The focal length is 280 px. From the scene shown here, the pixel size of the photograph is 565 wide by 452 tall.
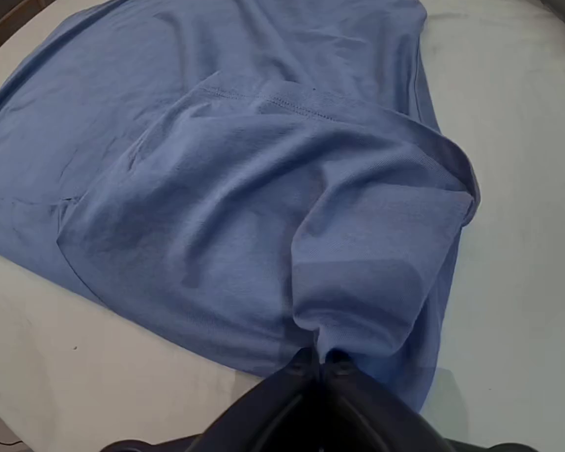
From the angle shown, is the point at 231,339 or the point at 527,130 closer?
the point at 231,339

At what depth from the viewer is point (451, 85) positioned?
7.28 inches

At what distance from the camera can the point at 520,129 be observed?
0.164 meters

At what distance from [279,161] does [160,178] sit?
0.068m

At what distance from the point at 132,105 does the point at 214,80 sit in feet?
0.251

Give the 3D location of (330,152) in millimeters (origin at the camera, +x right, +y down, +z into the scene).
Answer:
(25, -40, 147)

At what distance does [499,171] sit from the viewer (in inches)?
6.01

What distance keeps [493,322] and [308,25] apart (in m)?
0.279

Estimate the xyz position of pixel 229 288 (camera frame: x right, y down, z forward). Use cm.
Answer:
(-2.7, 3.1, 13.4)

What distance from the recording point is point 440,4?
271 millimetres

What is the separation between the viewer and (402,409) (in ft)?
0.200

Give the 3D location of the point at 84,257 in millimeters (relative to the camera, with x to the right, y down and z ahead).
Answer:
(-133, 20, 158)

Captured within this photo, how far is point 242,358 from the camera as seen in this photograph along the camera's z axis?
13.0cm

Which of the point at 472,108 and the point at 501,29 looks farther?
the point at 501,29

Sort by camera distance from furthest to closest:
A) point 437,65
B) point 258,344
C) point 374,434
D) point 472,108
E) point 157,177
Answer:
point 437,65 > point 472,108 > point 157,177 > point 258,344 > point 374,434

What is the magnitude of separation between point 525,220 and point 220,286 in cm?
19.7

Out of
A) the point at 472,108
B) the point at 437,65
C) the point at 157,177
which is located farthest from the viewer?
the point at 437,65

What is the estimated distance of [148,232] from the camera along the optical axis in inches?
6.03

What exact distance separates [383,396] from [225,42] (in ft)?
0.881

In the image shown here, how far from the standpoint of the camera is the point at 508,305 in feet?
0.419

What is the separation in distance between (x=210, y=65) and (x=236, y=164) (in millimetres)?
113

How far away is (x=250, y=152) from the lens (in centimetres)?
15.3

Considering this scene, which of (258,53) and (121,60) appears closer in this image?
(258,53)
